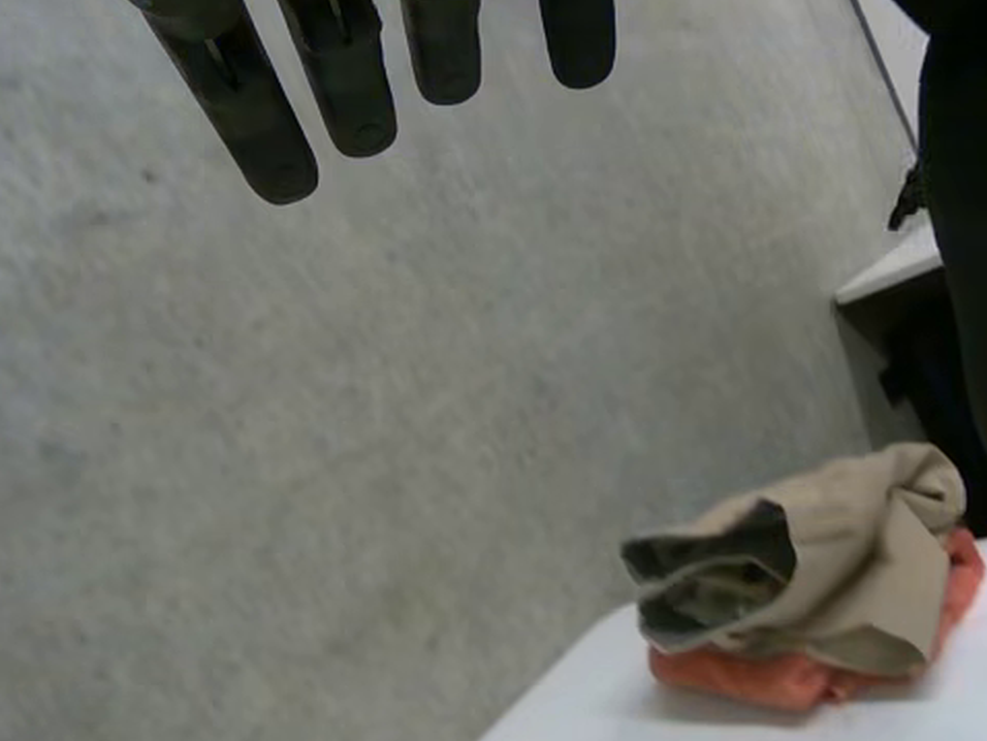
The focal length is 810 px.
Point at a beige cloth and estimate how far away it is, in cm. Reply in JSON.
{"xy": [822, 564], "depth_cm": 50.6}
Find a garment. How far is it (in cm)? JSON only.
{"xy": [791, 680], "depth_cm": 53.9}
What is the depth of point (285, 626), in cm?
67.3
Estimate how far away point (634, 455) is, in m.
1.08
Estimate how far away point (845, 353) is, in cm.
170.2
